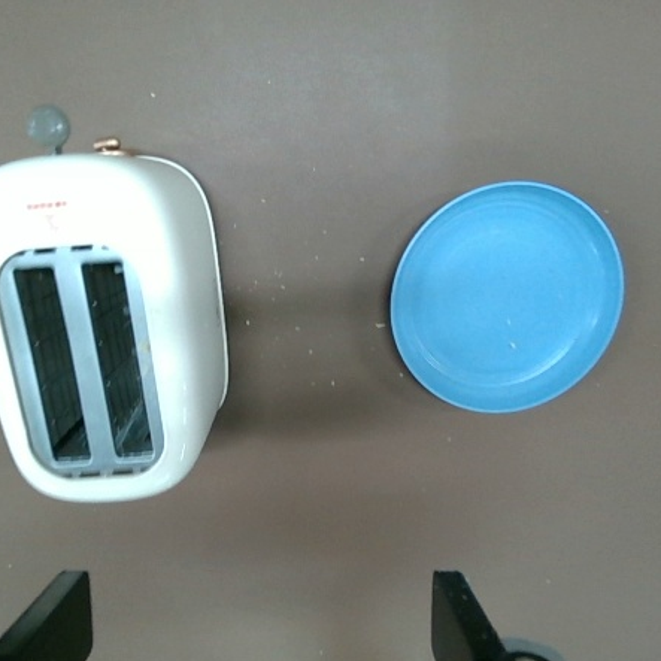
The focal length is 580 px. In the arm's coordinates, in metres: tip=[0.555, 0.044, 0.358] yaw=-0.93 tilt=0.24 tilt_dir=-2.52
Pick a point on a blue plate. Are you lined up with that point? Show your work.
Blue plate: at (509, 284)
Spot straight below the gripper: (290, 302)
Error right in the picture ≈ 0.192 m
Error up in the picture ≈ 0.014 m
Picture right, in the arm's axes = (cos(yaw), sin(yaw)) = (cos(-0.93), sin(-0.93)) = (0.598, -0.802)
Picture up, in the arm's axes = (-sin(yaw), cos(yaw)) = (0.802, 0.598)
Move = error right · picture right + error up · picture up = 0.192 · (0.598, -0.802) + 0.014 · (0.802, 0.598) = (0.126, -0.146) m
Target = tip + move = (0.555, 0.044) + (0.126, -0.146) = (0.681, -0.102) m
Distance to move = √(0.126² + (-0.146)²) = 0.193 m
Lined up (within 0.02 m)? 0.193 ≥ 0.02, so no
